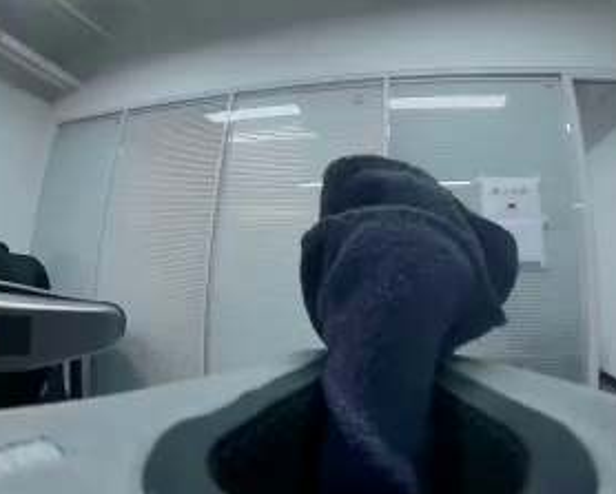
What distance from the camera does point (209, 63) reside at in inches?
93.68

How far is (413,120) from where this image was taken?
180.6cm

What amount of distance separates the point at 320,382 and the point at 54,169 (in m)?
3.921

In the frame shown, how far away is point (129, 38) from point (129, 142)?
117.7 cm

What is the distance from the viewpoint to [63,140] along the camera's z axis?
2.977 metres

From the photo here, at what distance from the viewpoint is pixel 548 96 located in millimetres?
1539

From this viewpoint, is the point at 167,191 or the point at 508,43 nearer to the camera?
the point at 508,43

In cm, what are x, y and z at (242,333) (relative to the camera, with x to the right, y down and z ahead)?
(-40.5, 53.4, 210.4)

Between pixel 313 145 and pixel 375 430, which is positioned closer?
pixel 375 430

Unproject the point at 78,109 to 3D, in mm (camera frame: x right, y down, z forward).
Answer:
(-2319, -1248, 2904)

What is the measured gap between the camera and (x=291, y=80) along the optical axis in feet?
6.833

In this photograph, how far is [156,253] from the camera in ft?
7.875

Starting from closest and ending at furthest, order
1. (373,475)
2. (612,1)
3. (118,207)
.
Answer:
(373,475)
(612,1)
(118,207)

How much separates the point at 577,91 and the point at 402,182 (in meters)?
2.354

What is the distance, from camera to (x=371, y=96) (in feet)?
6.273

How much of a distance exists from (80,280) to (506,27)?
3.777 metres

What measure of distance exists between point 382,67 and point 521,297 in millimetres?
1626

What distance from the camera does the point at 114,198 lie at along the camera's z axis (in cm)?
261.1

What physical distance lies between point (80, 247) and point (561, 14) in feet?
13.559

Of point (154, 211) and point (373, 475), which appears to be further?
point (154, 211)

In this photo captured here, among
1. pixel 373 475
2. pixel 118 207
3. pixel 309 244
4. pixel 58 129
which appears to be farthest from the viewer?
pixel 58 129

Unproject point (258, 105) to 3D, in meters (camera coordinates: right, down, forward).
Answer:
(-0.367, -0.965, 2.196)

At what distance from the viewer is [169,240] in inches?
93.12
